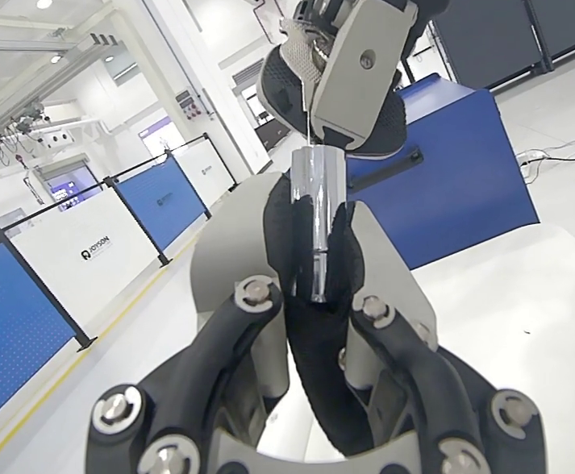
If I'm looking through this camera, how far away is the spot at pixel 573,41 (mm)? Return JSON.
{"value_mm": 3254}

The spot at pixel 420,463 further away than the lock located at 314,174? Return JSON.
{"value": false}

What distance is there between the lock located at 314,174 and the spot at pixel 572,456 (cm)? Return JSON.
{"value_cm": 32.3}

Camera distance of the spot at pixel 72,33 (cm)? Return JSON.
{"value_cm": 583.3}

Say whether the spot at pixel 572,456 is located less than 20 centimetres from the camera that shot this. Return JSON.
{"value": false}

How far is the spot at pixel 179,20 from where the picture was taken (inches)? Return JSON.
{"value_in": 229.1}

